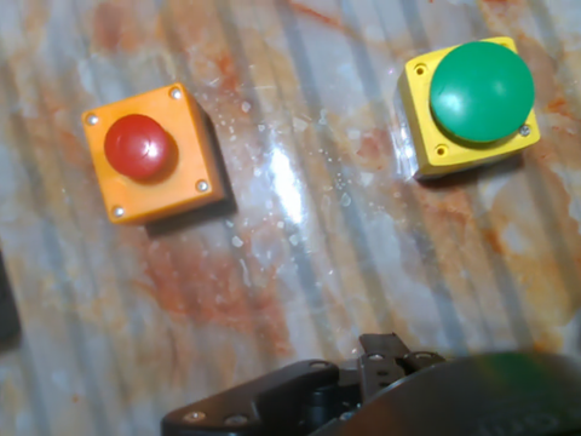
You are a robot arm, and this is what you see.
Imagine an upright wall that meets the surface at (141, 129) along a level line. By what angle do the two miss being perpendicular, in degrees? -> 9
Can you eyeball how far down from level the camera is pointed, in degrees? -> 84
